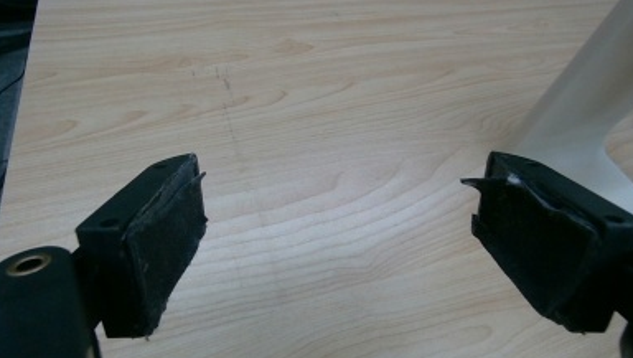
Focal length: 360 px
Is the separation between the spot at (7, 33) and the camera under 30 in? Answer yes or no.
No.
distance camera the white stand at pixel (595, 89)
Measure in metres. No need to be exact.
It's about 0.23 m away.
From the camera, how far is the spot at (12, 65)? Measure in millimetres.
I'd estimate 1266 mm.
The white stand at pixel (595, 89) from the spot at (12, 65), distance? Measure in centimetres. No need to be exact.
I get 167 cm.
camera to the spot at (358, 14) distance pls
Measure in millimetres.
The spot at (358, 14) sits about 412 mm away.
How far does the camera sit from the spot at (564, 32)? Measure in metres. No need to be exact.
Estimated at 0.44 m.
